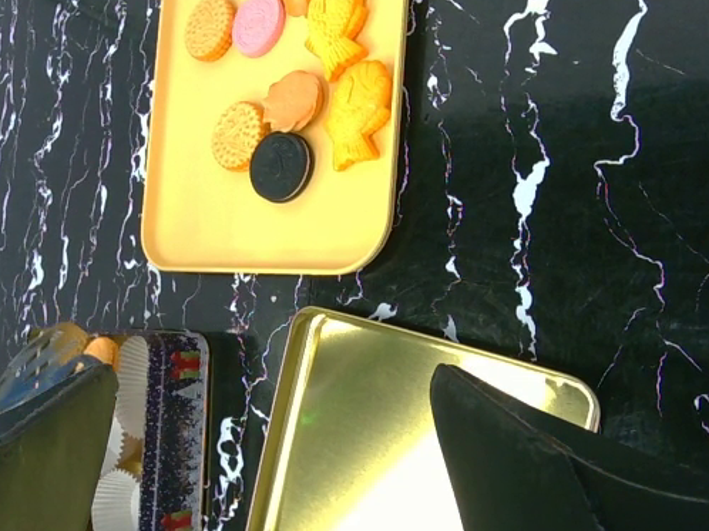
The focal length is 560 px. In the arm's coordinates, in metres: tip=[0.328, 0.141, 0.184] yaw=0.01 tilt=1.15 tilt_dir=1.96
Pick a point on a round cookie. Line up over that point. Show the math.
Round cookie: at (261, 16)
Spot straight below the gripper: (491, 377)
Error right in the image ≈ -0.135 m
Error up in the image ≈ 0.248 m
Image right, in the arm's axes = (cos(yaw), sin(yaw)) = (cos(0.01), sin(0.01)) = (1.000, 0.010)
Image up, in the arm's axes = (-sin(yaw), cos(yaw)) = (-0.010, 1.000)
Move = error right * image right + error up * image up = -0.135 * (1.000, 0.010) + 0.248 * (-0.010, 1.000) = (-0.137, 0.247) m
Goal = tip + move = (0.328, 0.141) + (-0.137, 0.247) = (0.191, 0.388) m
Length of the move = sqrt((-0.137)^2 + 0.247^2) = 0.282 m
Lined up before the move (within 0.02 m)? 0.282 >= 0.02, so no
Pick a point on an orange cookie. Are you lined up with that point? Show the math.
Orange cookie: at (207, 37)
Spot straight below the gripper: (491, 377)
Error right in the image ≈ -0.184 m
Error up in the image ≈ 0.252 m
Image right, in the arm's axes = (cos(yaw), sin(yaw)) = (cos(0.01), sin(0.01)) = (1.000, 0.010)
Image up, in the arm's axes = (-sin(yaw), cos(yaw)) = (-0.010, 1.000)
Move = error right * image right + error up * image up = -0.184 * (1.000, 0.010) + 0.252 * (-0.010, 1.000) = (-0.187, 0.250) m
Goal = tip + move = (0.328, 0.141) + (-0.187, 0.250) = (0.141, 0.391) m
Length of the move = sqrt((-0.187)^2 + 0.250^2) = 0.312 m
Lined up (within 0.02 m)? 0.312 >= 0.02, so no
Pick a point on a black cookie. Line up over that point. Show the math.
Black cookie: at (282, 155)
Spot straight below the gripper: (491, 377)
Error right in the image ≈ -0.119 m
Error up in the image ≈ 0.143 m
Image right, in the arm's axes = (cos(yaw), sin(yaw)) = (cos(0.01), sin(0.01)) = (1.000, 0.010)
Image up, in the arm's axes = (-sin(yaw), cos(yaw)) = (-0.010, 1.000)
Move = error right * image right + error up * image up = -0.119 * (1.000, 0.010) + 0.143 * (-0.010, 1.000) = (-0.120, 0.142) m
Goal = tip + move = (0.328, 0.141) + (-0.120, 0.142) = (0.208, 0.283) m
Length of the move = sqrt((-0.120)^2 + 0.142^2) = 0.186 m
Lined up before the move (within 0.02 m)? 0.186 >= 0.02, so no
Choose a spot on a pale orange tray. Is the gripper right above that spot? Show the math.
Pale orange tray: at (207, 222)
Spot straight below the gripper: (491, 377)
Error right in the image ≈ -0.200 m
Error up in the image ≈ 0.116 m
Image right, in the arm's axes = (cos(yaw), sin(yaw)) = (cos(0.01), sin(0.01)) = (1.000, 0.010)
Image up, in the arm's axes = (-sin(yaw), cos(yaw)) = (-0.010, 1.000)
Move = error right * image right + error up * image up = -0.200 * (1.000, 0.010) + 0.116 * (-0.010, 1.000) = (-0.201, 0.114) m
Goal = tip + move = (0.328, 0.141) + (-0.201, 0.114) = (0.127, 0.255) m
Length of the move = sqrt((-0.201)^2 + 0.114^2) = 0.231 m
Lined up (within 0.02 m)? 0.231 >= 0.02, so no
